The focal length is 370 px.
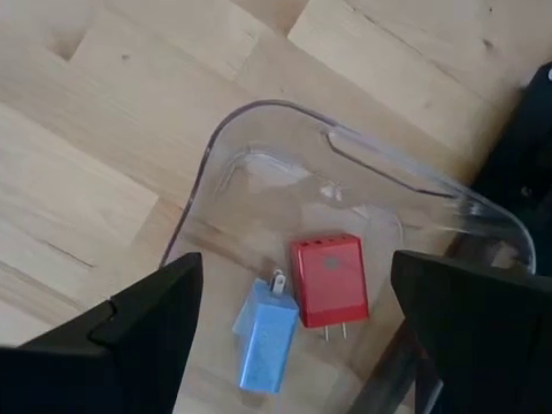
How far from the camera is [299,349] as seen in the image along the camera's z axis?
286mm

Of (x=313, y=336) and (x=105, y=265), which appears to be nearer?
(x=105, y=265)

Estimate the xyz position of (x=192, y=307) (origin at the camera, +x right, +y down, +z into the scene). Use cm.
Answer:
(-2.2, 2.6, 9.6)

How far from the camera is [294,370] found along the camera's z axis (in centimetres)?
28.7

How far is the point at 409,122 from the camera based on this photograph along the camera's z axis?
0.284 metres

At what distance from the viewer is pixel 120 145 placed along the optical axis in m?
0.256

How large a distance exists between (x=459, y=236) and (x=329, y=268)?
115 millimetres

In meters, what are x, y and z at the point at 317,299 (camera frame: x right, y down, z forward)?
(0.028, 0.063, 0.256)

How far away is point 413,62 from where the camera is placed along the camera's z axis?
0.280 metres

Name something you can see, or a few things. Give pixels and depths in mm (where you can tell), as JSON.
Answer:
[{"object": "clear tray", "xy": [245, 150]}, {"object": "pale blue charger", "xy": [268, 344], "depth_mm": 229}, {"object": "red charger", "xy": [330, 276], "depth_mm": 256}]

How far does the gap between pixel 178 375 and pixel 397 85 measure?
259 millimetres

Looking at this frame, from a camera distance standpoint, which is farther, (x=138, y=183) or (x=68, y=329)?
(x=138, y=183)

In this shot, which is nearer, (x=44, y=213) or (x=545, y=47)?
(x=44, y=213)

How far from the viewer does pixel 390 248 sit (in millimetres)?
289

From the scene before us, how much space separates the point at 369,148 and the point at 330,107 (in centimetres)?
4.3

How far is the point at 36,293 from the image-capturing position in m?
0.256

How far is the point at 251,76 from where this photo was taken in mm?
265

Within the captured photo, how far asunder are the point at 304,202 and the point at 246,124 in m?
0.070
